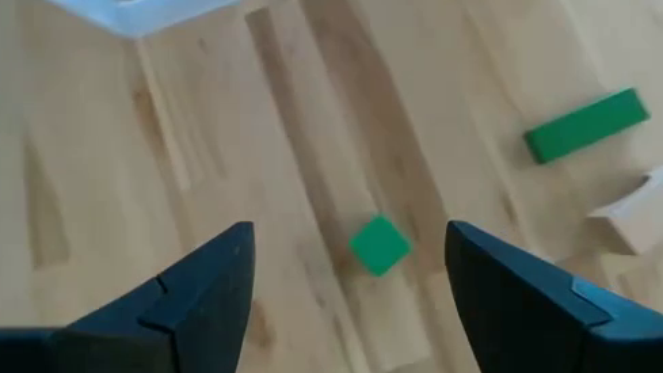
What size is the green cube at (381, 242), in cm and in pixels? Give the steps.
Physical size ~ 3.1 cm
Opposite edges: (360, 261), (398, 229)
Size in pixels = sqrt((398 - 360)**2 + (261 - 229)**2) = 50 px
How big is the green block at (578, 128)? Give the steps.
Physical size ~ 7.9 cm
Opposite edges: (530, 150), (640, 102)
Size in pixels = sqrt((640 - 530)**2 + (150 - 102)**2) = 120 px
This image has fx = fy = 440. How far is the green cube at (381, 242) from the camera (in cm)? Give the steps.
Depth = focal length * physical size / size in pixels = 440 * 3.1 / 50 = 27.3 cm
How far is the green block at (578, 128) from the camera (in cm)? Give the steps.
Depth = focal length * physical size / size in pixels = 440 * 7.9 / 120 = 29.0 cm
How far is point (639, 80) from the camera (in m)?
0.31
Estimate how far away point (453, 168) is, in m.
0.31
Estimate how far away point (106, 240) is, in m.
0.33
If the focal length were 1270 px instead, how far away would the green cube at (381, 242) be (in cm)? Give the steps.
Depth = focal length * physical size / size in pixels = 1270 * 3.1 / 50 = 78.7 cm
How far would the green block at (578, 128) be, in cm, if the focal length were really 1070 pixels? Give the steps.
Depth = focal length * physical size / size in pixels = 1070 * 7.9 / 120 = 70.4 cm
